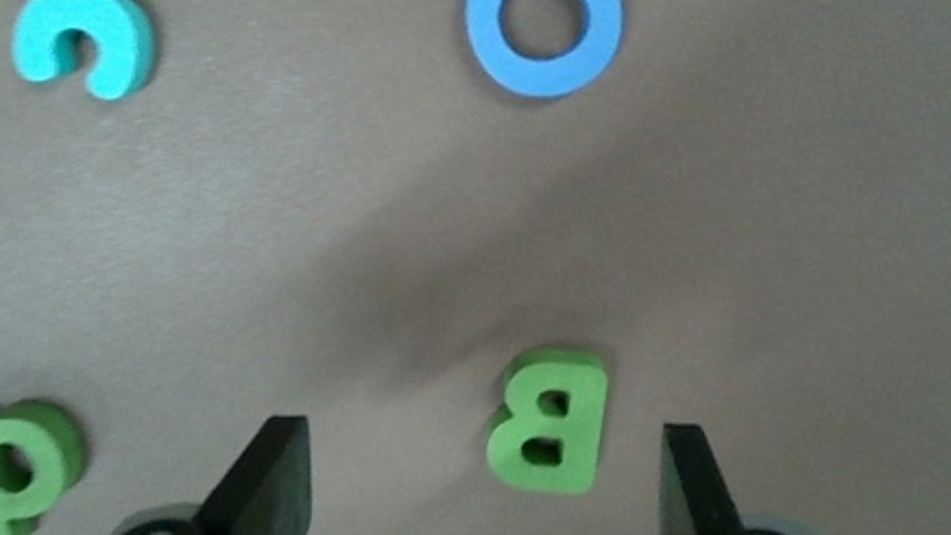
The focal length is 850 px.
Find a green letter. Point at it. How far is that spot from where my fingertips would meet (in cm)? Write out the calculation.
Where the fingertips would meet: at (483, 482), depth: about 16.4 cm
Green letter: at (542, 446), depth: about 19.7 cm
Forward = object depth - fingertip depth = 19.7 - 16.4 = 3.3 cm
Right of the fingertips: about 1.2 cm
Down from the fingertips: about 0.4 cm
Straight-line distance = sqrt(forward^2 + right^2 + down^2) = sqrt(3.3^2 + 1.2^2 + 0.4^2) = 3.5 cm
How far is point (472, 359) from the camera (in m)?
0.194
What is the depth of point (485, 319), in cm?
19.2
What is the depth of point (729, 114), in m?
0.188
